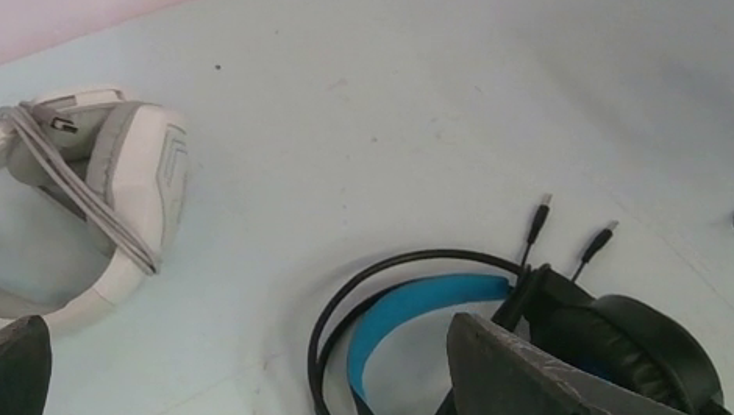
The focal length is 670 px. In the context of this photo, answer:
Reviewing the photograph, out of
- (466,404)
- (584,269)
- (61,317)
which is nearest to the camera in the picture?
(466,404)

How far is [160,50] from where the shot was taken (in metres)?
0.629

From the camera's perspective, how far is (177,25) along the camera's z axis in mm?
648

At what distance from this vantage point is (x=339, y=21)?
65.3cm

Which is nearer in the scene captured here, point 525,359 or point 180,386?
point 525,359

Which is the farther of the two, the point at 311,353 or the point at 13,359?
the point at 311,353

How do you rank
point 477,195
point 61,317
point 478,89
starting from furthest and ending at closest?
point 478,89 > point 477,195 > point 61,317

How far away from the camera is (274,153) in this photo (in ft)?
1.831

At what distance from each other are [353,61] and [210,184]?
0.594ft

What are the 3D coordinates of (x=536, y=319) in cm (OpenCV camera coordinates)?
(10.1, 6.8, 42.3)

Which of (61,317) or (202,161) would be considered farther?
(202,161)

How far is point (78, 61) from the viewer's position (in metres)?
0.619

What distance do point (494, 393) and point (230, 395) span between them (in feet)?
1.145

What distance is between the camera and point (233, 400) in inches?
17.19

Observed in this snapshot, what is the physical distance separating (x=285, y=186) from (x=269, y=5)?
223mm

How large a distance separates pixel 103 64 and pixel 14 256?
0.714 ft

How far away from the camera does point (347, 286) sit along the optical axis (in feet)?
1.476

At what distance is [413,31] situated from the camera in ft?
2.114

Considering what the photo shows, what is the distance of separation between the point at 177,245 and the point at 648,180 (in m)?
0.365

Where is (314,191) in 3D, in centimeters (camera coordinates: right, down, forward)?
(-4.3, -1.3, 53.8)

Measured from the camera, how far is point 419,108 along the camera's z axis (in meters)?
0.590

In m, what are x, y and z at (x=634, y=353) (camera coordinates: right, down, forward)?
(0.136, 0.076, 0.366)

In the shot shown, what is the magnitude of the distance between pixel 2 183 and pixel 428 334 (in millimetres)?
371
